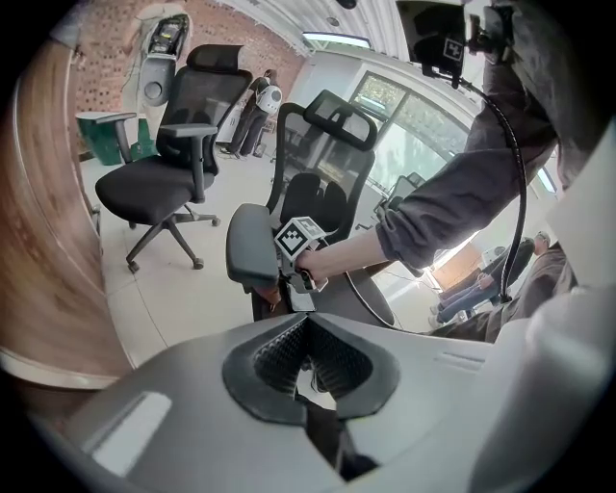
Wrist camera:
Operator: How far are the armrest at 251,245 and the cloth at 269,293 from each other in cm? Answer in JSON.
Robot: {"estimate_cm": 18.2}
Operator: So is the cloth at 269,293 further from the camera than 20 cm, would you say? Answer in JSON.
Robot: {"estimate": true}
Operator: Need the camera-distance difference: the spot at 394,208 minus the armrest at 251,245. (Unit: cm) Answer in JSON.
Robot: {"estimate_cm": 165.5}
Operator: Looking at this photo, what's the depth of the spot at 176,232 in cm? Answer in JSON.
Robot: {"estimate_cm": 66.7}
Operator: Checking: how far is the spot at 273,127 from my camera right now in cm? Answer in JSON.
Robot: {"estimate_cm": 251.7}
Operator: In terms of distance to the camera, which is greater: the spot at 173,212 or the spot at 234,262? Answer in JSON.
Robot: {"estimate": "spot at 173,212"}
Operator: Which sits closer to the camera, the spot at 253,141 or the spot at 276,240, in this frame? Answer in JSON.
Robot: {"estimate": "spot at 276,240"}
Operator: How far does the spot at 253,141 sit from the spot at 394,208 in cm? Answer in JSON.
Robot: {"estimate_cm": 257.9}
